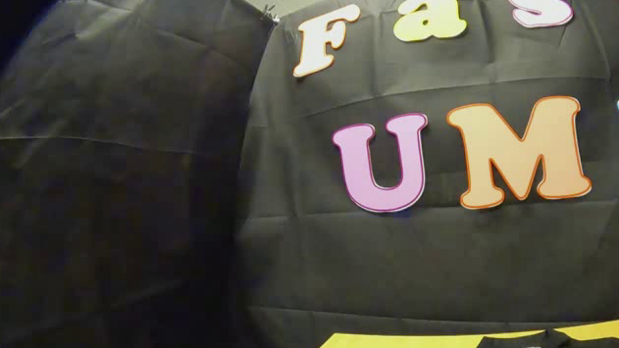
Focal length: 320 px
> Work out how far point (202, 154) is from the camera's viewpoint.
90 cm
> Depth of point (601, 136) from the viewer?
48 cm
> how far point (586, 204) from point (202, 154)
103 cm
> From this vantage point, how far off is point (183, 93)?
84 cm
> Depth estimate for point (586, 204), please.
49 cm
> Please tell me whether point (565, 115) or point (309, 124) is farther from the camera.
Point (309, 124)
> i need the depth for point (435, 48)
79 cm
